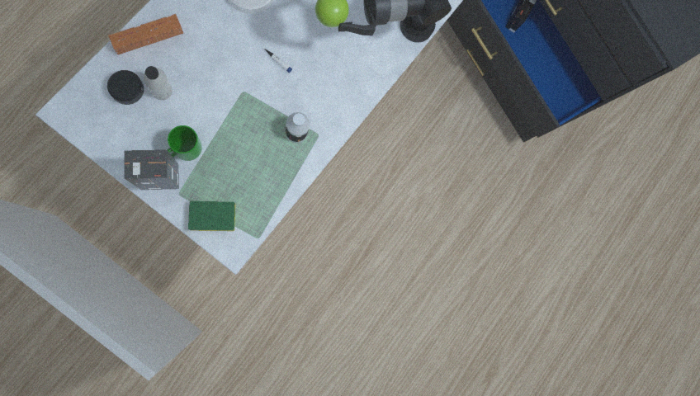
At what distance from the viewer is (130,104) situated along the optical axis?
138.7 centimetres

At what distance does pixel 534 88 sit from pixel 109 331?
1.458 m

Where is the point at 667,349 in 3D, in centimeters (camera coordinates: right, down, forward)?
(132.1, 63.1, 219.8)

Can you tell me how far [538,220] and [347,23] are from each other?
4.516 feet

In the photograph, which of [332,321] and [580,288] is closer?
[332,321]

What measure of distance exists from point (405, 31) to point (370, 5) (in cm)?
34.1

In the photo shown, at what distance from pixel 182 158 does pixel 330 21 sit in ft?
1.742

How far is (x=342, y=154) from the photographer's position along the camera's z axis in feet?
6.893

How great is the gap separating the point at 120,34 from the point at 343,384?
139.8 centimetres

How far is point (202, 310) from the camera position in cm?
193.7

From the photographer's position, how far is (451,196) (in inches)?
84.53

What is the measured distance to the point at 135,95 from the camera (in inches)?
53.67

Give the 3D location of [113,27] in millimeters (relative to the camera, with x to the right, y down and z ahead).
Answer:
(-910, -656, 2032)

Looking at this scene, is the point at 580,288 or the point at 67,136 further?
the point at 580,288

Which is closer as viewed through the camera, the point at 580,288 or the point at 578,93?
the point at 578,93

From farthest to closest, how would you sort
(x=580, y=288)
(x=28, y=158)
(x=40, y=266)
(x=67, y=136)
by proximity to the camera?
(x=580, y=288) > (x=28, y=158) > (x=67, y=136) > (x=40, y=266)

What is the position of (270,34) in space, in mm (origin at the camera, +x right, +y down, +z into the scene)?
(-223, -459, 1478)

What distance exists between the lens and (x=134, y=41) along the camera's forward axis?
4.520 feet

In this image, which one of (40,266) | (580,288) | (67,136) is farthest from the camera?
(580,288)

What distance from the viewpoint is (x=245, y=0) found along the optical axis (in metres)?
1.444

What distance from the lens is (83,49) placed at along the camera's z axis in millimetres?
2003

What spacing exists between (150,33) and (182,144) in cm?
30.3

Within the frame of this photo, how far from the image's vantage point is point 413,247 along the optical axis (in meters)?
2.093
